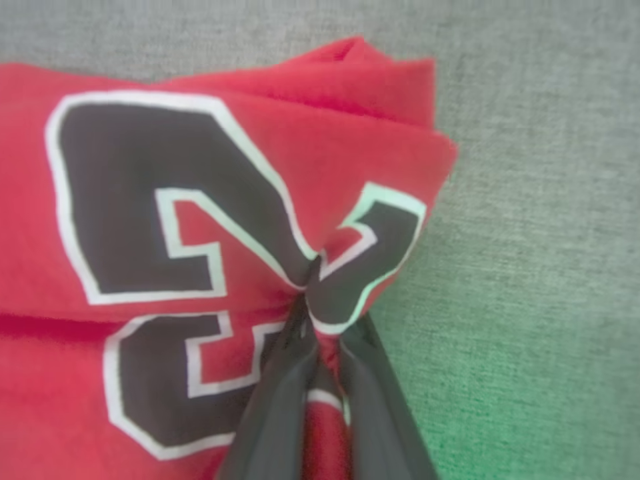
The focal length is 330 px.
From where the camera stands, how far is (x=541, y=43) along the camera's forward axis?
3.53 inches

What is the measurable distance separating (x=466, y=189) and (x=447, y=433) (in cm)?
7.0

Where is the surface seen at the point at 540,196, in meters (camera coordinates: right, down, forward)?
(0.060, -0.012, 0.088)

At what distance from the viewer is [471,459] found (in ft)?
0.301

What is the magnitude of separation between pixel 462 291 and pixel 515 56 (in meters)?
0.068

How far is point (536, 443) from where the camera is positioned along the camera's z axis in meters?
0.089

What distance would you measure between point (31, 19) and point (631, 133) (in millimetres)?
201

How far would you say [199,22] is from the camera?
0.104 m

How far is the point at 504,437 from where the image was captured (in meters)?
0.090

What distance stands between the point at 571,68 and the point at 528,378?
8.7cm

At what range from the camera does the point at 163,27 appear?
105 millimetres

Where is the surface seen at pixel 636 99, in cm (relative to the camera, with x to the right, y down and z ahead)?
(8.7, -3.9, 8.6)

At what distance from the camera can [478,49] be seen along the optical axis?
0.301ft

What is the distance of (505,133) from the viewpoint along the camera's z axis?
90 millimetres

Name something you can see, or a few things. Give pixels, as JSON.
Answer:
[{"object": "printed number", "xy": [162, 200]}]
